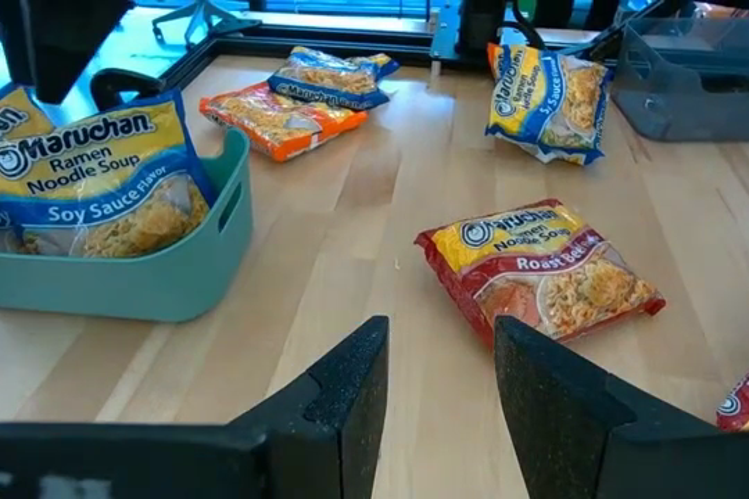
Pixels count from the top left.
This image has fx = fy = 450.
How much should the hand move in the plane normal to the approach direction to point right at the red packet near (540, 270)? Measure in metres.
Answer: right 0.082; down 0.055
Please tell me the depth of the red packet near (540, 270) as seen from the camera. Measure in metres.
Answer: 0.293
